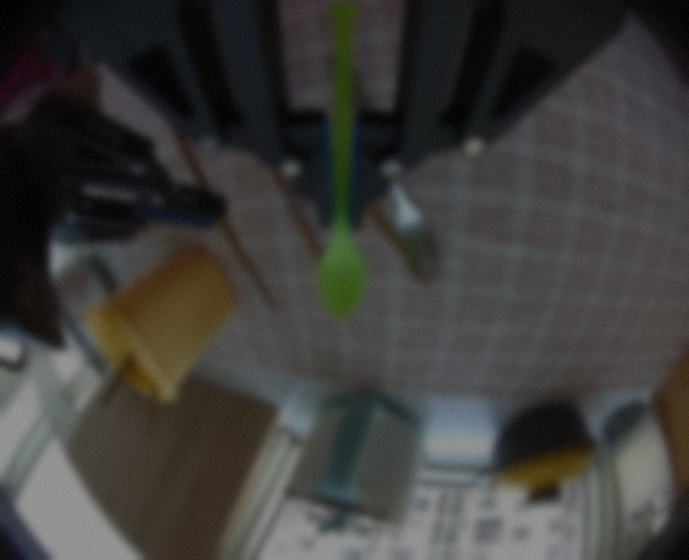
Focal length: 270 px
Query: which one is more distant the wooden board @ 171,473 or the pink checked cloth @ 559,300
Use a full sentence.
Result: Between the wooden board @ 171,473 and the pink checked cloth @ 559,300, the object deeper in the scene is the wooden board.
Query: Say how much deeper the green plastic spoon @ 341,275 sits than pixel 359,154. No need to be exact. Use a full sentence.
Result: The range offset of the green plastic spoon @ 341,275 beyond pixel 359,154 is 6 centimetres.
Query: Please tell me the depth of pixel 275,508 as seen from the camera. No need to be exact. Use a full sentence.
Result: Pixel 275,508 lies at roughly 36 centimetres from the camera.
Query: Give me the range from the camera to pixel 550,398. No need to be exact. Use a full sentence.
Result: The distance from the camera to pixel 550,398 is 23 centimetres.
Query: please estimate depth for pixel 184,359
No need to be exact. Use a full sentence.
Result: The estimated depth of pixel 184,359 from the camera is 21 centimetres.
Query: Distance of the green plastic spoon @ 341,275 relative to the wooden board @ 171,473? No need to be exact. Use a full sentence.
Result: Measured point to point, the wooden board @ 171,473 and the green plastic spoon @ 341,275 are 49 centimetres apart.
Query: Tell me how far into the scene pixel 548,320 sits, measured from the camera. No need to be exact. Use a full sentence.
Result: From the lens, pixel 548,320 is about 19 centimetres away.
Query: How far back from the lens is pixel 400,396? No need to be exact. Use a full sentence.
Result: Pixel 400,396 sits 30 centimetres from the camera.
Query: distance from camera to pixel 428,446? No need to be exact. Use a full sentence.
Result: In camera coordinates, pixel 428,446 has a depth of 36 centimetres.
